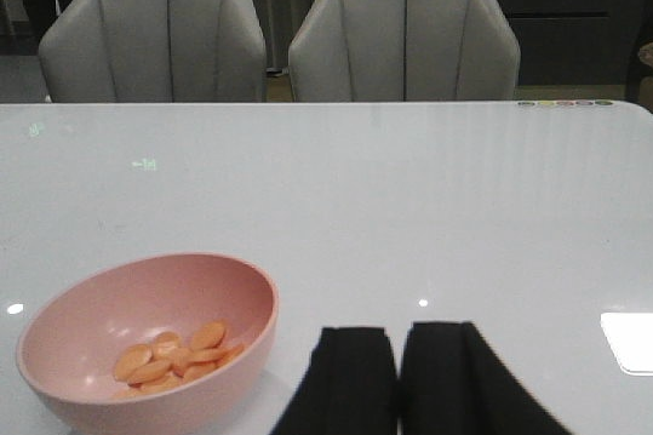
Question: how far ahead along the gripper direction is the bowl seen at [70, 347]
a. 0.181 meters b. 0.300 meters
Answer: a

Question: Is the target, the bowl, left or right of where the fingers are?
a. right b. left
Answer: b

